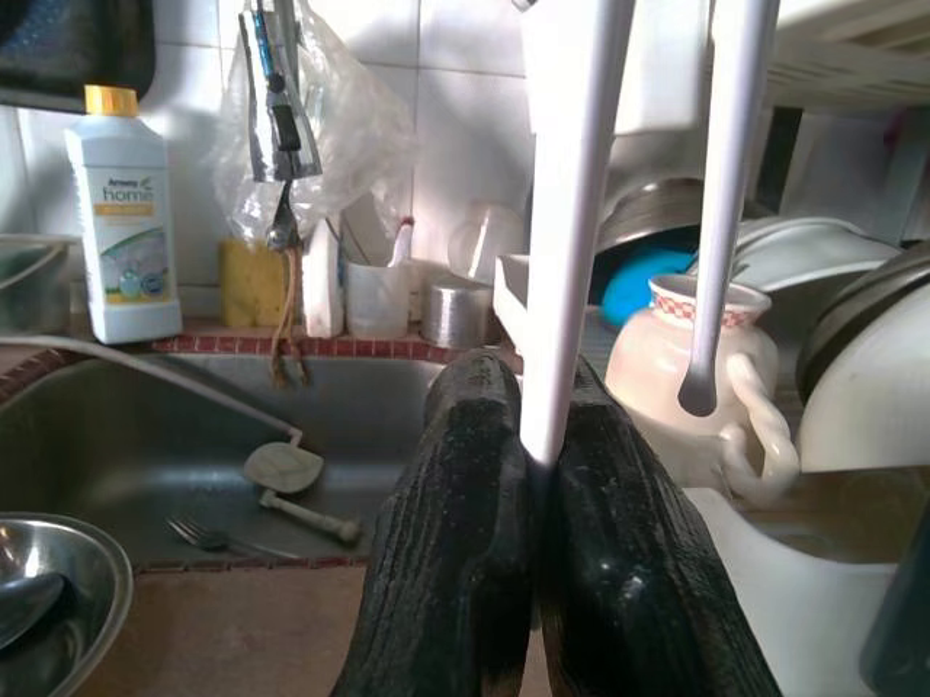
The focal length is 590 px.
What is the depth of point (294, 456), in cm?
60.7
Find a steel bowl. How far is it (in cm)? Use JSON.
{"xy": [55, 654], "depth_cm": 23.5}
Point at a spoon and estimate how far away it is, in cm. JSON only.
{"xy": [26, 598], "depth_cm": 24.8}
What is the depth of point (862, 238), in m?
0.387
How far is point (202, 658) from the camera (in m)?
0.241
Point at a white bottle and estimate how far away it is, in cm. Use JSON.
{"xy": [118, 156], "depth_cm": 51.4}
